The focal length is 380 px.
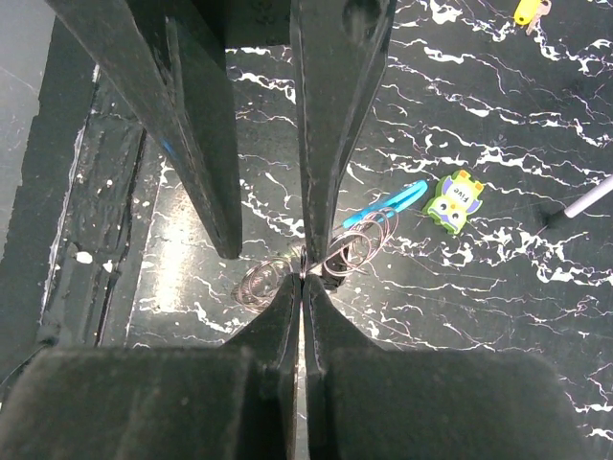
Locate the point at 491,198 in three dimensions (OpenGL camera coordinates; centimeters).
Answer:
(23.6, 4.5, -47.8)

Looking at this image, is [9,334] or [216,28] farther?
[9,334]

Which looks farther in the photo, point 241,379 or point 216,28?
point 216,28

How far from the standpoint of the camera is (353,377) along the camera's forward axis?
1.28 inches

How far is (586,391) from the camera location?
49.6 centimetres

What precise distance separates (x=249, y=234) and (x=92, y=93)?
0.241 meters

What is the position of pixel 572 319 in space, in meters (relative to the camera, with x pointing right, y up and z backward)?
(0.352, -0.114, -0.492)

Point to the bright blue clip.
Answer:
(391, 202)

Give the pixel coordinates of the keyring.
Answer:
[350,251]

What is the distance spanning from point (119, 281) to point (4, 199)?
15.5 cm

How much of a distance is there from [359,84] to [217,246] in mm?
70

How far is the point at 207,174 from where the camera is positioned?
10.9 centimetres

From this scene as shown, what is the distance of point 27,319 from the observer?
1.385ft

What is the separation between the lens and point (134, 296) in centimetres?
43.8

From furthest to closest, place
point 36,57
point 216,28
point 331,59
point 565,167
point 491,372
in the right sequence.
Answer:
point 565,167
point 36,57
point 216,28
point 331,59
point 491,372

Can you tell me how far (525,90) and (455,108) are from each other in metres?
0.099

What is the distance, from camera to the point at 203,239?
44.2 centimetres

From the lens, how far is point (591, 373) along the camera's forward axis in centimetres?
49.6

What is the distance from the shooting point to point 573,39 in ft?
1.594
